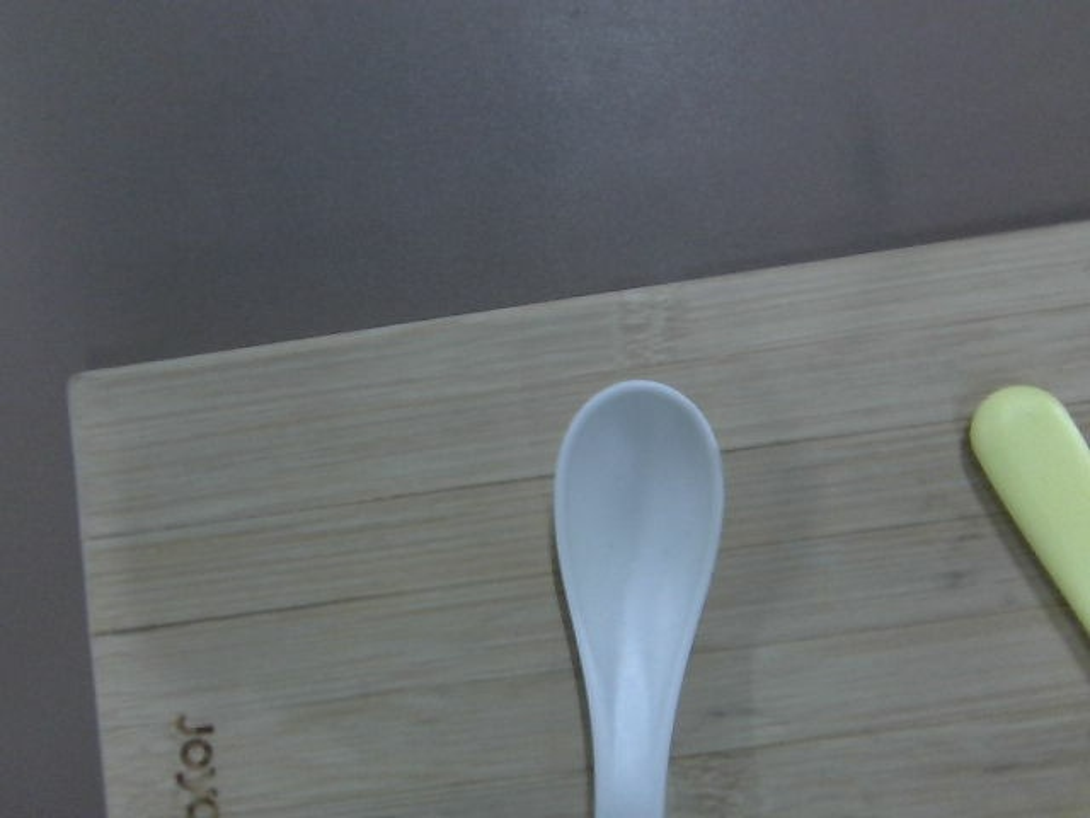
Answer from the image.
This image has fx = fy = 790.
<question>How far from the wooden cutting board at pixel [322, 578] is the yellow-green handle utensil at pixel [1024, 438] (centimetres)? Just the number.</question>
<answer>16.3</answer>
